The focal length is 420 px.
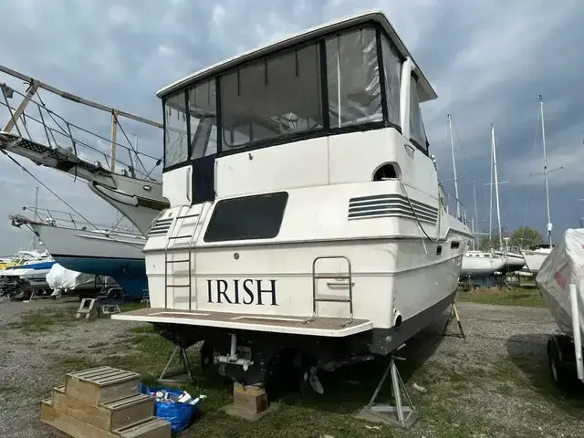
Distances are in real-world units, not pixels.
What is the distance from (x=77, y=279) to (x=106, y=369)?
1842 cm

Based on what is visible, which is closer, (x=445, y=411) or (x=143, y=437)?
(x=143, y=437)

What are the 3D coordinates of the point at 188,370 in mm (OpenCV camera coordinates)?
(-1377, 2020, 5586)

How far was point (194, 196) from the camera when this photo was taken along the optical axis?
556 centimetres

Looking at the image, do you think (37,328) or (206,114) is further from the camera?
(37,328)

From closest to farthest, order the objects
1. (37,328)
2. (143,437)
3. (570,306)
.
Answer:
(143,437), (570,306), (37,328)

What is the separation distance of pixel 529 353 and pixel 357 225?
15.6 feet

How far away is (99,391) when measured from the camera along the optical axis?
3.61 m

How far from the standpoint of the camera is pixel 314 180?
461 centimetres

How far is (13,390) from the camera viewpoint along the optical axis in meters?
5.59

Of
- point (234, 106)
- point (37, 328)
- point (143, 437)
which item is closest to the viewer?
point (143, 437)

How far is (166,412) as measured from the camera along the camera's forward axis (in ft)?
13.3

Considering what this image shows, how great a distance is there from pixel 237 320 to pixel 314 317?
739 mm

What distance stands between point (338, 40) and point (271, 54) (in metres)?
0.87

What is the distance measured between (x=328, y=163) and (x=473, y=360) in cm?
419

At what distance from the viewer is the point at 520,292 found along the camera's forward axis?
18.5 m

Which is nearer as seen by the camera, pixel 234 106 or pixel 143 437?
pixel 143 437

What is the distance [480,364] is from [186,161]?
5.25 m

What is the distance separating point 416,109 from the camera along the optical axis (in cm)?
592

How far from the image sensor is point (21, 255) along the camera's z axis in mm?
46594

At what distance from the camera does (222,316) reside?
4305 mm

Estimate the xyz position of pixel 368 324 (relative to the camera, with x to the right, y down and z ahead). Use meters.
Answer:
(0.68, 0.94, 3.74)

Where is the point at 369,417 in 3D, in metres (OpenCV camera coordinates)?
(0.78, 2.00, 4.24)
